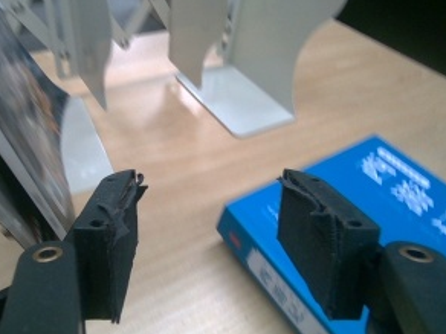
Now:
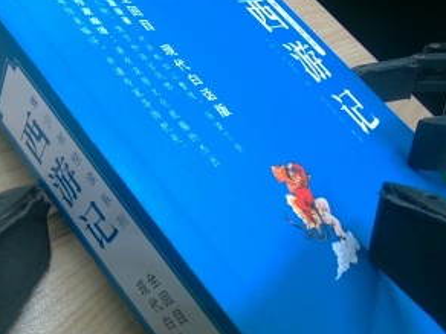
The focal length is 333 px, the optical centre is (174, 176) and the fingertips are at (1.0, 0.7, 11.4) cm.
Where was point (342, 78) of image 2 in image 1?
[445, 200]
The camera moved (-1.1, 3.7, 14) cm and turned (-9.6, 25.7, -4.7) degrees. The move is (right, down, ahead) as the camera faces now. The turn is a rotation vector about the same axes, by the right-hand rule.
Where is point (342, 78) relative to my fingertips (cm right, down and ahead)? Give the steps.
Same point in image 1: (445, 200)
Lens distortion: small
With the camera's turn undone = (445, 200) rotated by (9.6, -25.7, 4.7) degrees = (253, 156)
Disparity in x = 253 - 342 = -89 px
Pixels from centre = 253 - 174 = 79 px
Depth = (focal length × move right - pixels from centre × move ahead) / disparity = (333 × (-1.1) - 79 × 14) / (-89) = (-366.3 - 1106) / (-89) = -1472.3 / (-89) = 16.5 cm
Right of the camera ≈ 8.4 cm
Down from the camera ≈ -5.0 cm
Offset = (right, down, depth) - fingertips = (8.4, -5.0, 16.5) - (1.0, 0.7, 11.4) = (7.4, -5.7, 5.1) cm
Would closing now pinch that exact spot? no
